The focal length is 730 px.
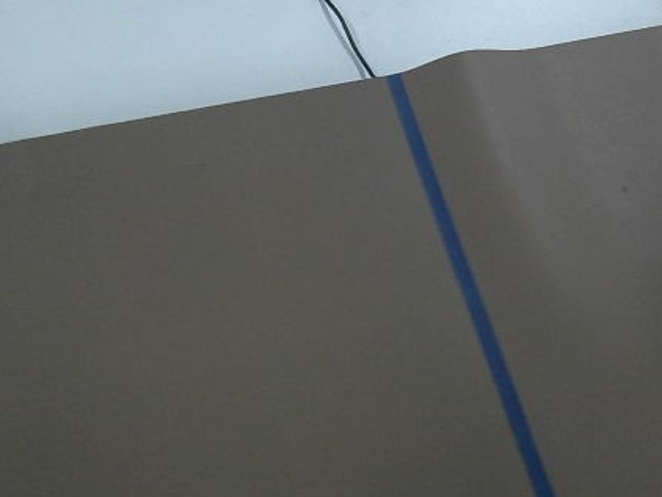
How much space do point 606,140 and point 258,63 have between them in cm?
29.1

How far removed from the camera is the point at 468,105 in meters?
0.471

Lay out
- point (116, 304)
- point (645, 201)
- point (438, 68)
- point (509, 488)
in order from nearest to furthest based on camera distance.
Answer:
point (509, 488) → point (116, 304) → point (645, 201) → point (438, 68)

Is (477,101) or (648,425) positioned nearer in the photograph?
(648,425)

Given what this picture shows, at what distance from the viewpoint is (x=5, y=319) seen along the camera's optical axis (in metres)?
0.416

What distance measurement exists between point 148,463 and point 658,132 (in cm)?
37.2

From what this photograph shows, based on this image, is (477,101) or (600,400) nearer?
(600,400)

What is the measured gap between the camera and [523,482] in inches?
15.18

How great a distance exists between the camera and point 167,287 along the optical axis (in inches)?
16.67

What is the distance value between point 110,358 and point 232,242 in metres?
0.091

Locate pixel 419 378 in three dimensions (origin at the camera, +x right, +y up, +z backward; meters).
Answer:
(0.049, -0.072, -0.406)

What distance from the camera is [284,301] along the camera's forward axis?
42.1 cm

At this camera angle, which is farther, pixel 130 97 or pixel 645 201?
pixel 130 97

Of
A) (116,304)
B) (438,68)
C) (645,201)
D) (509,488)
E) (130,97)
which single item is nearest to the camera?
(509,488)

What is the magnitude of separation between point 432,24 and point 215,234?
1.016 feet

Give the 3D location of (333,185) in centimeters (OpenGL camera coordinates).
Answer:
(0.2, 3.9, -44.9)

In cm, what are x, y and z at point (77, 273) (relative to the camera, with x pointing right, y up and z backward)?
(-14.2, -1.4, -42.6)

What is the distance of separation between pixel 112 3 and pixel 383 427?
434 millimetres

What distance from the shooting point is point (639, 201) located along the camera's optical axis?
449mm

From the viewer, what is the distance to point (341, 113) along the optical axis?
1.533 ft

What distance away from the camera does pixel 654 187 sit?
453mm

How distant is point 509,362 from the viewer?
40.9cm

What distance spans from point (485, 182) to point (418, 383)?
13.4 cm
